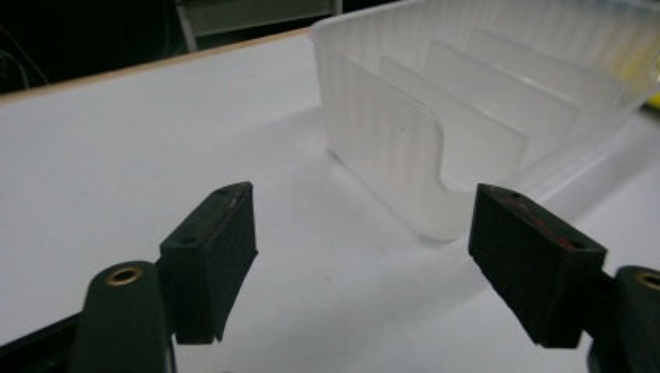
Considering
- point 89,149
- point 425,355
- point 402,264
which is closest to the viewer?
point 425,355

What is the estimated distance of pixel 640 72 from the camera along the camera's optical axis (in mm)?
255

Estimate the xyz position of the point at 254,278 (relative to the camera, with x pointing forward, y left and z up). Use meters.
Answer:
(0.186, 0.041, -0.052)

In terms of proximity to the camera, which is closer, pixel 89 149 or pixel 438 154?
pixel 438 154

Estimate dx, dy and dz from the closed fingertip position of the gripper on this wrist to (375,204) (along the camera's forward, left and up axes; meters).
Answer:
(0.120, -0.022, -0.006)

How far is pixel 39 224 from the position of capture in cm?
20.3

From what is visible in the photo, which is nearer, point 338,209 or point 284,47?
point 338,209

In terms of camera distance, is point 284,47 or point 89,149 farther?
point 284,47

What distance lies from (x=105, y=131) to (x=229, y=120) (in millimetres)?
98

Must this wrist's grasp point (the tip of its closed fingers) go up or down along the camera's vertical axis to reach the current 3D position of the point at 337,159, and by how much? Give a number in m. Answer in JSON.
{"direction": "up", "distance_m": 0.027}

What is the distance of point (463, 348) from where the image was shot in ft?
0.541

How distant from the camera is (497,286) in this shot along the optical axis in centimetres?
8.7

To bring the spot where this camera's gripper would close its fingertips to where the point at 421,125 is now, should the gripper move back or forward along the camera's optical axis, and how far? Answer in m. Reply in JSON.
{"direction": "forward", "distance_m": 0.051}

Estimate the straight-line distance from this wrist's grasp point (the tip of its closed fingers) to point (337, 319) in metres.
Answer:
0.086

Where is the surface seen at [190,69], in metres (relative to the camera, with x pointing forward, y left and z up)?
(0.351, 0.144, 0.122)

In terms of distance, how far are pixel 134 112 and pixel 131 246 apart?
14.7 centimetres

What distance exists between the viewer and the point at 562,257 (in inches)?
2.61

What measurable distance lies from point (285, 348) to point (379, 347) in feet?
0.148

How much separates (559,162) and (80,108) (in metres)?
0.385

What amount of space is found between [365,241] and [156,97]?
0.783 ft

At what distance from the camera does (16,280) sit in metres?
0.176

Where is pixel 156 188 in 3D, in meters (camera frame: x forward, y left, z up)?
(0.229, 0.117, -0.002)

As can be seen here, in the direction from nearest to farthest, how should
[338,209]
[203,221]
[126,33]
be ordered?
[203,221], [338,209], [126,33]

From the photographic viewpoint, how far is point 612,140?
30.9cm

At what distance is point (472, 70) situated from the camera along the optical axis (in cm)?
25.1

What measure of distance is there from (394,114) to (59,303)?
0.197 metres

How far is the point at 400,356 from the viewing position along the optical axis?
161 mm
